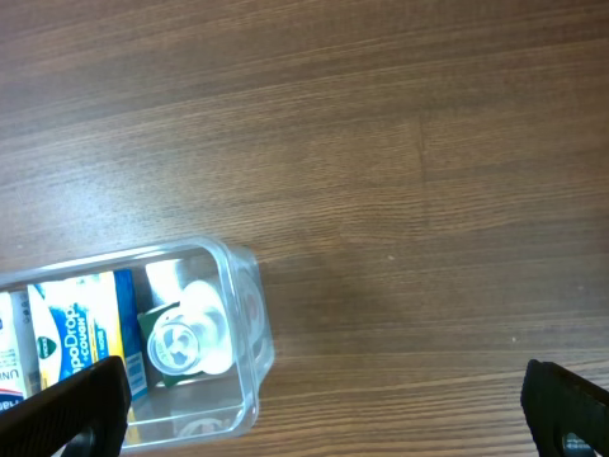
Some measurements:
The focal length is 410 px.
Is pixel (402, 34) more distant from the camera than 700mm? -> No.
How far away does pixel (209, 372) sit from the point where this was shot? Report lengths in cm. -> 34cm.
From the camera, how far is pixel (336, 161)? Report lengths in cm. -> 35cm.
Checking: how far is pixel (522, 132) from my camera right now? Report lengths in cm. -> 32cm.
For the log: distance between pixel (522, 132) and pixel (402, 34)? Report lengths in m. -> 0.13m.
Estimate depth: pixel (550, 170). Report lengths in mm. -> 320mm.
